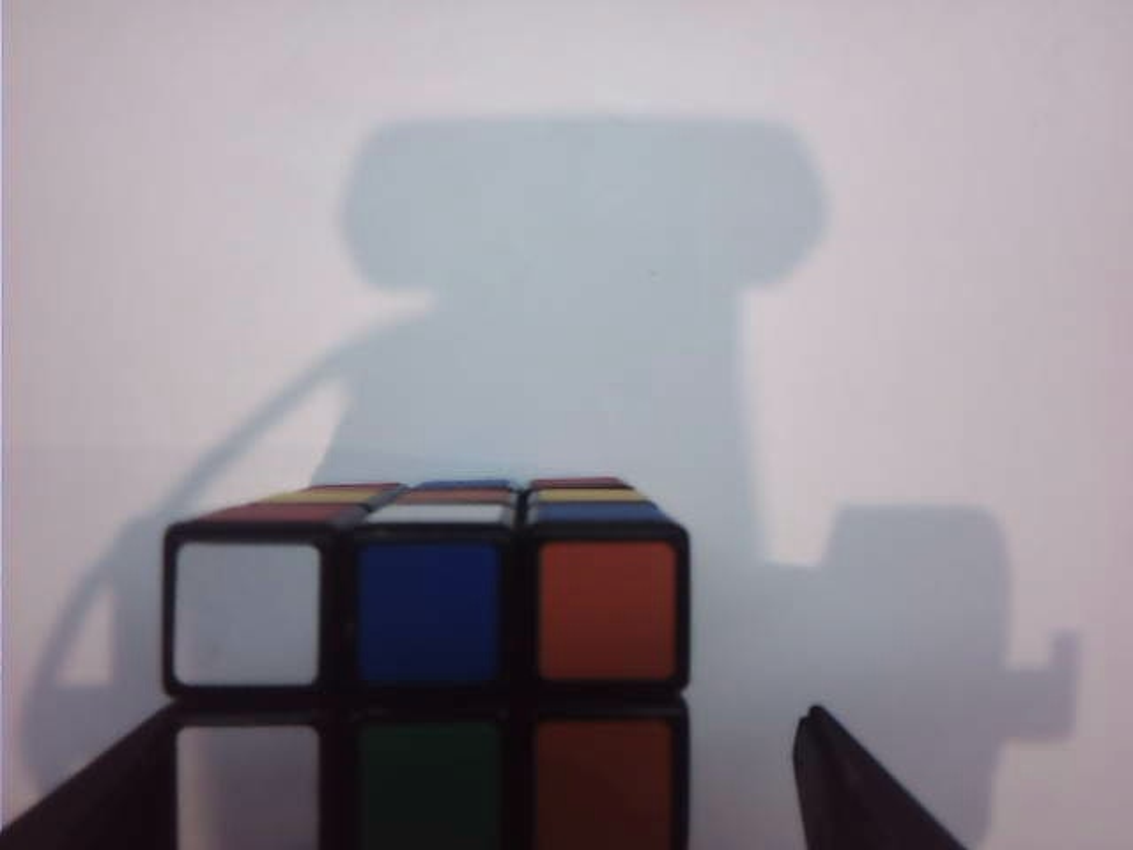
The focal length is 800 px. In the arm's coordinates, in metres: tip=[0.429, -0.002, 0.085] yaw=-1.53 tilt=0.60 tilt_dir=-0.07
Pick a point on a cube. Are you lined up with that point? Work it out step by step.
Cube: at (431, 656)
Spot straight below the gripper: (501, 735)
Gap right in the picture ≈ -0.008 m
Gap up in the picture ≈ 0.012 m
Picture right, in the arm's axes = (cos(yaw), sin(yaw)) = (cos(-1.53), sin(-1.53)) = (0.041, -0.999)
Picture up, in the arm's axes = (-sin(yaw), cos(yaw)) = (0.999, 0.041)
Move = gap right × picture right + gap up × picture up = -0.008 × (0.041, -0.999) + 0.012 × (0.999, 0.041) = (0.012, 0.008) m
Target = tip + move = (0.429, -0.002) + (0.012, 0.008) = (0.441, 0.006) m
Length of the move = √(0.012² + 0.008²) = 0.014 m
Lined up (within 0.02 m)? 0.014 < 0.02, so yes
